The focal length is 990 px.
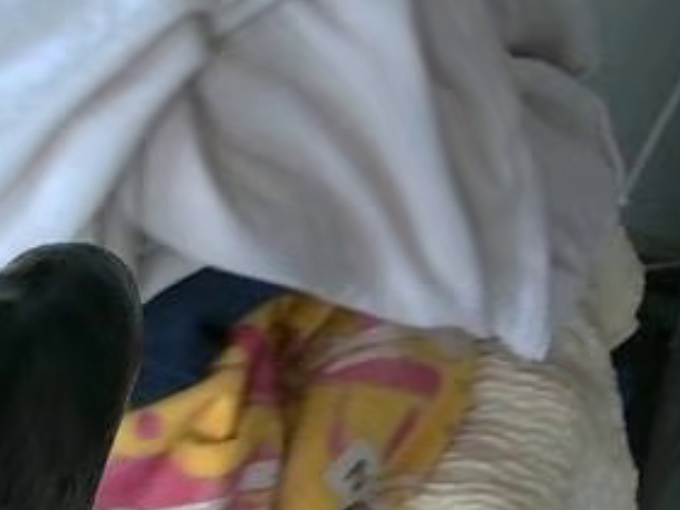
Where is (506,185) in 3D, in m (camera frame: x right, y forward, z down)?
(0.049, 0.288, -0.020)

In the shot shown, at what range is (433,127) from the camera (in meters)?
0.270

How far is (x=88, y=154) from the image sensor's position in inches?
8.94

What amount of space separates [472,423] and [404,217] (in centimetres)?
7.3

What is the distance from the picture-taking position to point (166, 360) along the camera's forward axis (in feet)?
0.793

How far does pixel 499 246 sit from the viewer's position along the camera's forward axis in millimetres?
292

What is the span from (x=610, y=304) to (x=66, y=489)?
329 mm

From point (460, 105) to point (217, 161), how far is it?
0.073 m

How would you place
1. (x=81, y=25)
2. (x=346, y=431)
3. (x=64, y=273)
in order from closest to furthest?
(x=64, y=273) → (x=81, y=25) → (x=346, y=431)

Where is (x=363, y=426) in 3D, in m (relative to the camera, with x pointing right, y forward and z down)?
(0.007, 0.277, 0.048)

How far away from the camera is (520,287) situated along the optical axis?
0.299 m

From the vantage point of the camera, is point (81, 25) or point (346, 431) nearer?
point (81, 25)

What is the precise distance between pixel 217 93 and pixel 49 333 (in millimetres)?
168

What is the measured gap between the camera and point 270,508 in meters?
0.258

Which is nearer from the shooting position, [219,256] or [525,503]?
[219,256]

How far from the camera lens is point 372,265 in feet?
0.899

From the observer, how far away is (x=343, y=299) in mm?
270

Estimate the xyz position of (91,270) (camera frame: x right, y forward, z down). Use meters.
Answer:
(-0.024, 0.097, 0.002)

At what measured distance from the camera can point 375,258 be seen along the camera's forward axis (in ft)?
0.898

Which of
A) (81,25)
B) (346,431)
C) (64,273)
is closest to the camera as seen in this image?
(64,273)

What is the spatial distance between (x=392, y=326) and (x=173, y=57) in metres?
0.102
